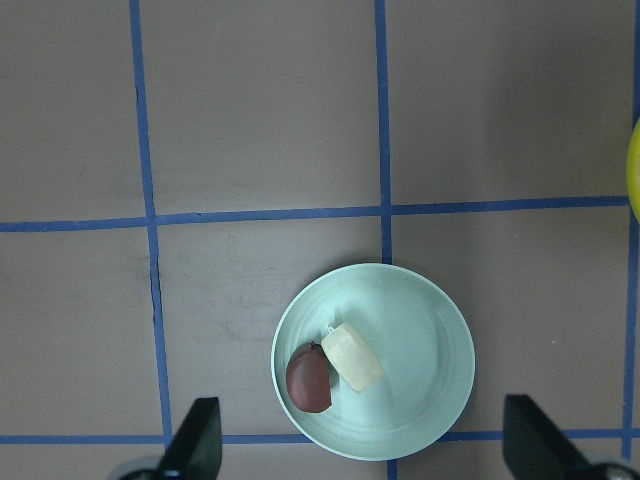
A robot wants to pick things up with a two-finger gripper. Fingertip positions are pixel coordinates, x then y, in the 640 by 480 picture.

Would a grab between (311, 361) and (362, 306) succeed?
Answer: No

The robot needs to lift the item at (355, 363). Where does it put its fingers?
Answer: [[332, 312], [375, 386]]

